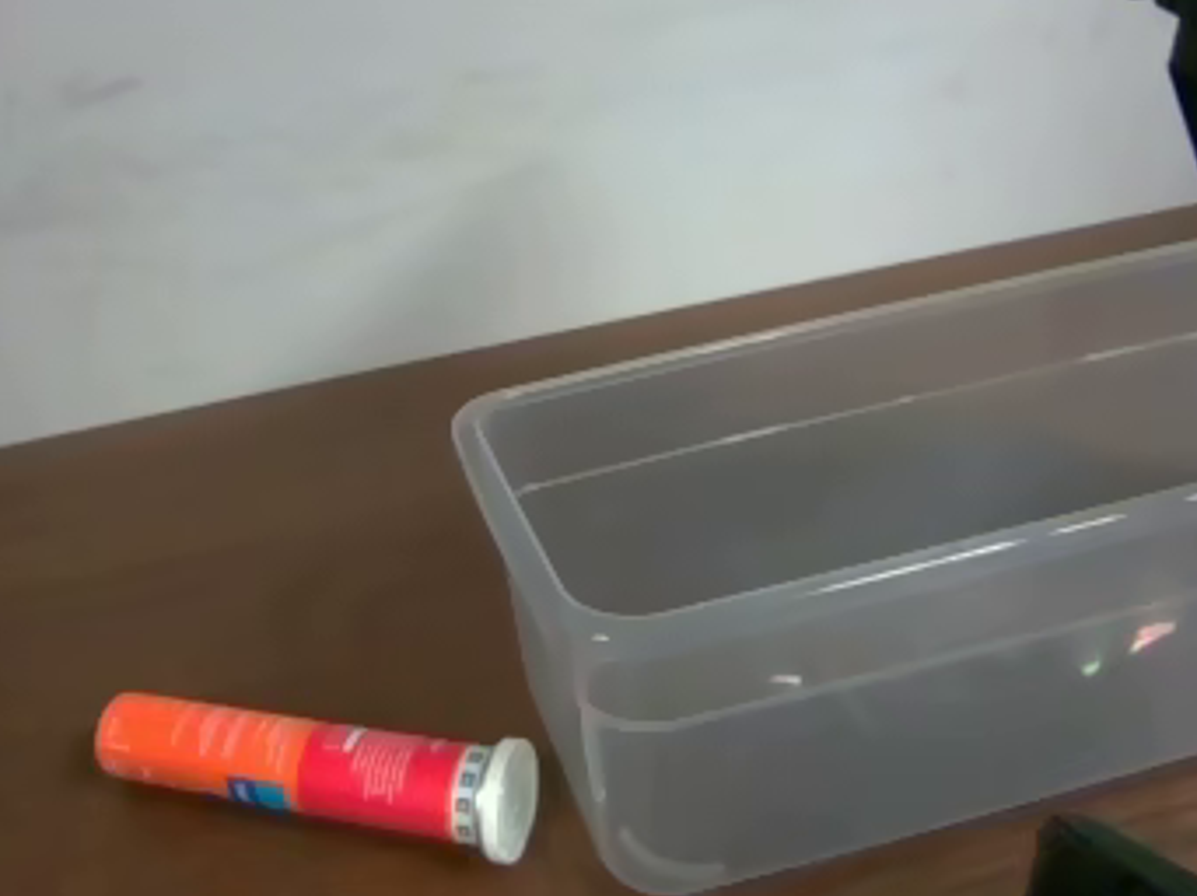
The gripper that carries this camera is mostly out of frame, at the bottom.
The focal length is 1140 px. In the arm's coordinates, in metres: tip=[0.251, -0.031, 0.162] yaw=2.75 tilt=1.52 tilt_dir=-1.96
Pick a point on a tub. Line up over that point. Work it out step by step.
Tub: pixel (831, 708)
Going straight down, the gripper lands: below the image
Gap right in the image ≈ 0.074 m
Gap up in the image ≈ 0.155 m
Image right, in the arm's axes = (cos(yaw), sin(yaw)) = (cos(2.75), sin(2.75)) = (-0.924, 0.382)
Image up, in the arm's axes = (-sin(yaw), cos(yaw)) = (-0.382, -0.924)
Move = gap right * image right + gap up * image up = 0.074 * (-0.924, 0.382) + 0.155 * (-0.382, -0.924) = (-0.128, -0.115) m
Target = tip + move = (0.251, -0.031) + (-0.128, -0.115) = (0.123, -0.146) m
Distance to move = sqrt((-0.128)^2 + (-0.115)^2) = 0.172 m
Lined up before the move (within 0.02 m)? 0.172 >= 0.02, so no
